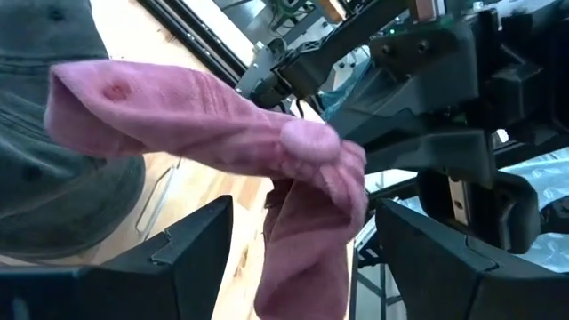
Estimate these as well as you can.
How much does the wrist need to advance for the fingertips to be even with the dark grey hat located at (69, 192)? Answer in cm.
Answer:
About 11.1 centimetres.
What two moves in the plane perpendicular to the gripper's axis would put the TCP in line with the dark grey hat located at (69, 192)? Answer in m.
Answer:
It's 0.186 metres left and 0.046 metres down.
